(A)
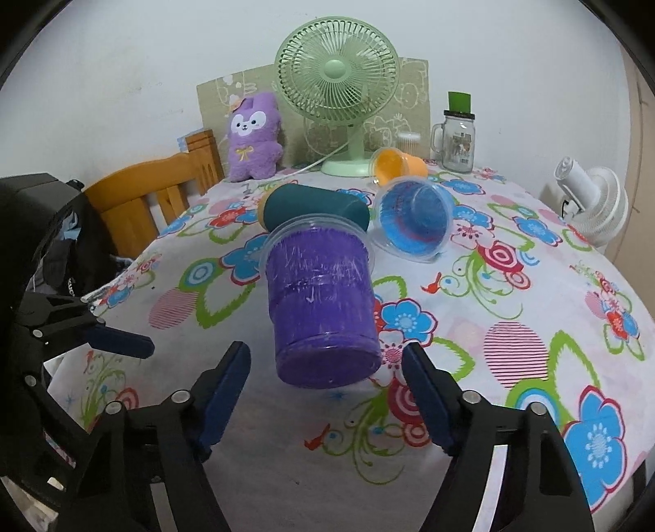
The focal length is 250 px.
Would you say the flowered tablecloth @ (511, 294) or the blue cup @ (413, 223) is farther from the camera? blue cup
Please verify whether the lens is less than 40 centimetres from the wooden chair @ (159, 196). Nope
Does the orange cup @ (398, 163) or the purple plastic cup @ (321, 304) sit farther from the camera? orange cup
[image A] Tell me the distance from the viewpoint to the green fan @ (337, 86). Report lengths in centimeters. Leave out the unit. 32.6
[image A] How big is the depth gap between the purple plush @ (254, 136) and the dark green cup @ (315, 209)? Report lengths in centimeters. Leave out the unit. 25.3
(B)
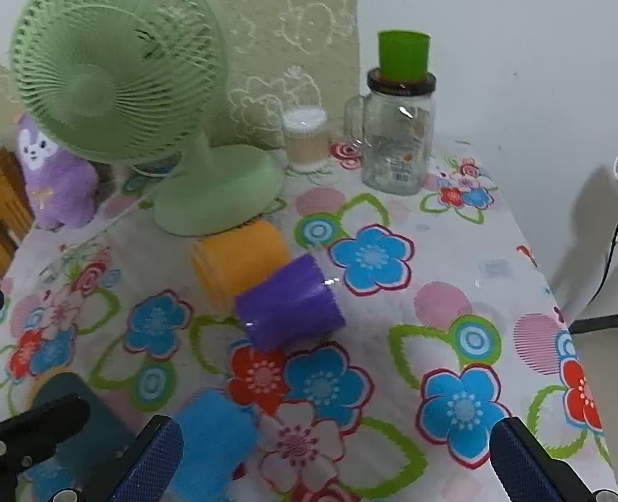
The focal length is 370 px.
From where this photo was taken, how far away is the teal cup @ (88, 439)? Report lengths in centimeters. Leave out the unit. 21.2
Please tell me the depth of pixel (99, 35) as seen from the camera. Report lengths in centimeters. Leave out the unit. 21.5
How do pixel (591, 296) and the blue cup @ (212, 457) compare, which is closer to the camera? blue cup @ (212, 457)
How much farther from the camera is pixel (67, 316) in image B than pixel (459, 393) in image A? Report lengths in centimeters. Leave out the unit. 28.7
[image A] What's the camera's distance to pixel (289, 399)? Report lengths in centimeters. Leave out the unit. 13.5
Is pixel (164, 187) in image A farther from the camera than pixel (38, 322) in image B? Yep
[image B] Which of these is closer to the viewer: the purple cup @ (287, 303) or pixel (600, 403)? purple cup @ (287, 303)
